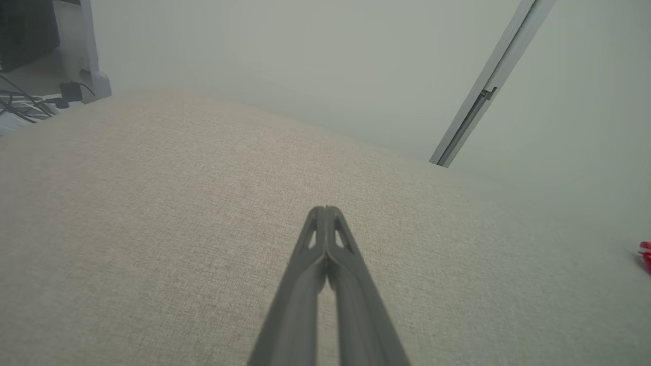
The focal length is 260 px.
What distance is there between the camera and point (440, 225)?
0.297 metres

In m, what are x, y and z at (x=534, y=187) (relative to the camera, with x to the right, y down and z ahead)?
(0.663, 0.015, 0.807)

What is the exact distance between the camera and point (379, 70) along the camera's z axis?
25.88 inches

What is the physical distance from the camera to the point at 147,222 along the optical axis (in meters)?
0.202

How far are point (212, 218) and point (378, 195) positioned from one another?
182mm

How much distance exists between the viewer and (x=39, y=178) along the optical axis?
20.9cm

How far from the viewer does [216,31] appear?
63.1 centimetres

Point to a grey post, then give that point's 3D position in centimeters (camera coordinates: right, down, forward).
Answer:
[489, 91], at (43.9, -24.4, 68.3)

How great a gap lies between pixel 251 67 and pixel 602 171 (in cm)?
106.0

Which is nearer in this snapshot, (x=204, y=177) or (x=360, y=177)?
(x=204, y=177)

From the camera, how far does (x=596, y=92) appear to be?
25.01 inches

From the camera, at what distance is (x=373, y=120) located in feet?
2.406

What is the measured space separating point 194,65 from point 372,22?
465 mm

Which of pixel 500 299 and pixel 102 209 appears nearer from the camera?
pixel 102 209

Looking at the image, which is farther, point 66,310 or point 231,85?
point 231,85

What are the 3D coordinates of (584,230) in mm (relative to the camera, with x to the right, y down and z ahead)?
(450, 84, 434)

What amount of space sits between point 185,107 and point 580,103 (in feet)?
3.052

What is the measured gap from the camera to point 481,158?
0.785 metres

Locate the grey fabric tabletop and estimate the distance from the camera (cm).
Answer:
(150,215), 20.8 cm
